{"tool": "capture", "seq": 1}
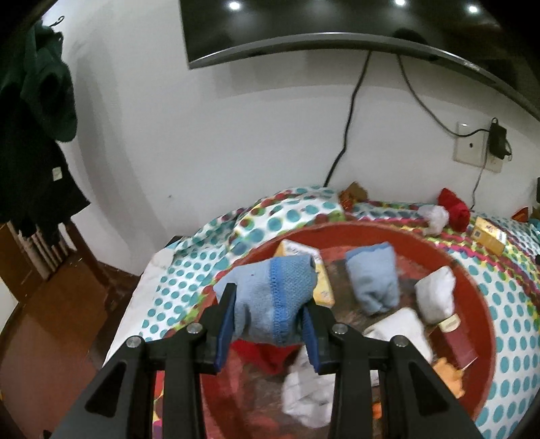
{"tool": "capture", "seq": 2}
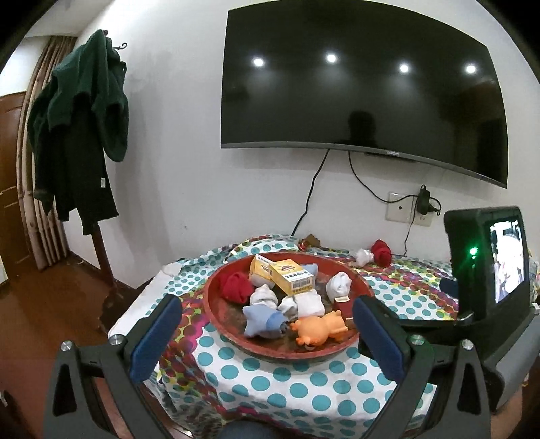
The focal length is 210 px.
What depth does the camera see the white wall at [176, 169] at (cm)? 76
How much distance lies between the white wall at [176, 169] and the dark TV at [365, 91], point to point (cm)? 72
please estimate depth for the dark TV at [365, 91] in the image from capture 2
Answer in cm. 39
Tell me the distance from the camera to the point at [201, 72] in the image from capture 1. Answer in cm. 34
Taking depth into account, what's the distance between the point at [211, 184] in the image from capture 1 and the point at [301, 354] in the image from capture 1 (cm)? 46
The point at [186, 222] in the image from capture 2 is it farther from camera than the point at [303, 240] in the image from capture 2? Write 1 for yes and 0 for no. 1
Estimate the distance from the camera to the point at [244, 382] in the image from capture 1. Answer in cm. 16
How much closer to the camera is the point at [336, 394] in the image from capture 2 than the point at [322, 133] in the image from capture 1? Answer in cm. 17
